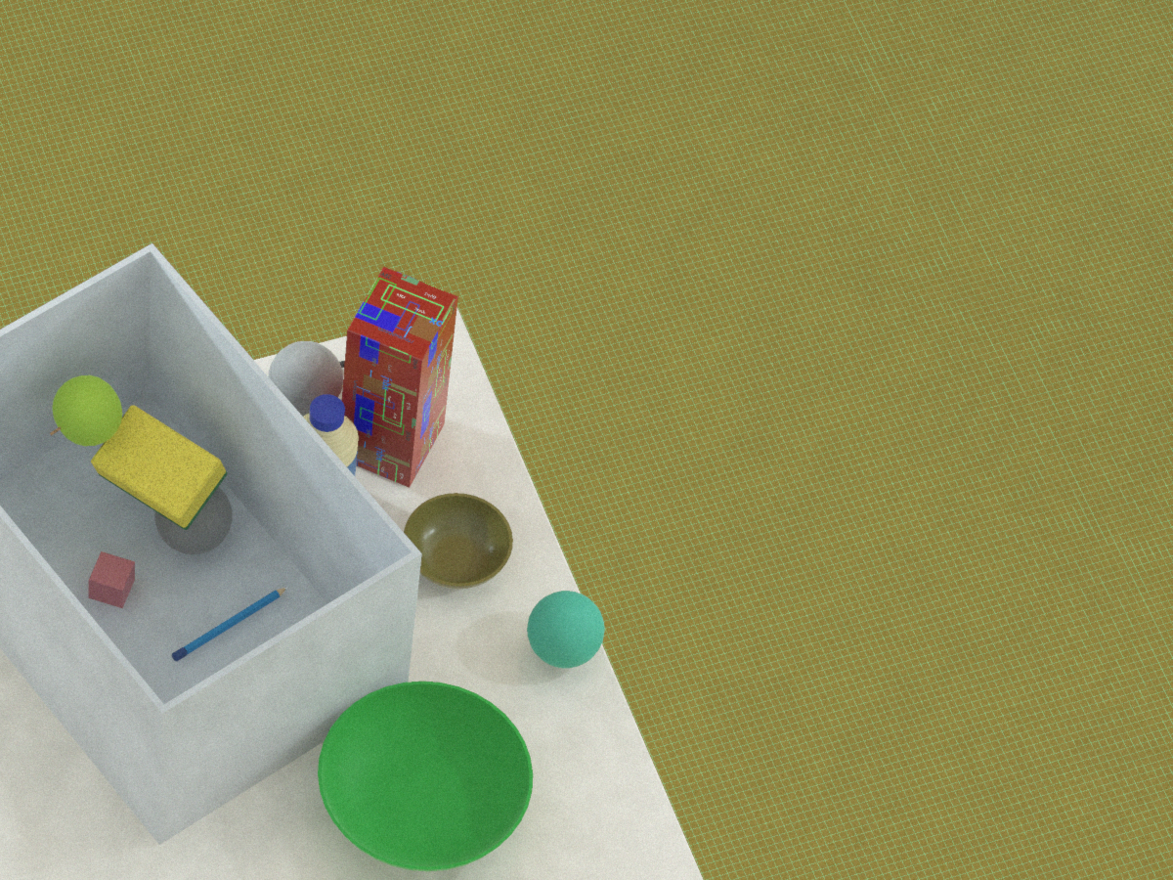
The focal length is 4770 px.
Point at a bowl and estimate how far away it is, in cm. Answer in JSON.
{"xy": [425, 775], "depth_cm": 403.9}
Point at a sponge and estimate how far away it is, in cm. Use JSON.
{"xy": [159, 467], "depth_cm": 406.7}
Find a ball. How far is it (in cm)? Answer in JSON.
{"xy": [565, 629], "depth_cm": 406.2}
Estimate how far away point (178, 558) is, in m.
4.137
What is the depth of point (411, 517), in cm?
414.8
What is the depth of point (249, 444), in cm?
408.6
